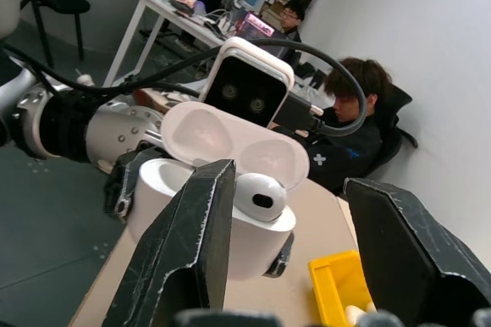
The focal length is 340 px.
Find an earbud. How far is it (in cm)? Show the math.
Location: (260, 196)
Endpoints: (250, 215), (269, 176)
Apparent span = √((269 − 250)² + (215 − 176)²) = 43 px
Physical span ≈ 1.6 cm
Depth = focal length × physical span / apparent span = 340 × 1.6 / 43 = 12.7 cm
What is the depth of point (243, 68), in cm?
18.3
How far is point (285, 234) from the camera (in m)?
0.127
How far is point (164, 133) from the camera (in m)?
0.143
